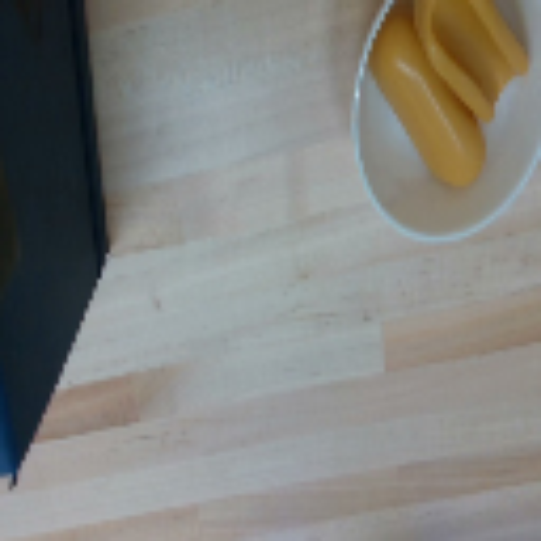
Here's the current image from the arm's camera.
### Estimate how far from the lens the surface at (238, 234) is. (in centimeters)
It's roughly 36.0 cm from the lens.

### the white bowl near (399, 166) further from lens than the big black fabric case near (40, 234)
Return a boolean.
true

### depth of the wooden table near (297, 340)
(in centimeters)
I'd say 39.2 cm.

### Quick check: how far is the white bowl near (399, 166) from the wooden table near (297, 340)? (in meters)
Somewhere around 0.124 m.

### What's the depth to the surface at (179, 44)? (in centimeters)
31.4 cm, roughly.

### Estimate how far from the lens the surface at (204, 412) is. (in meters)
I'd estimate 0.412 m.

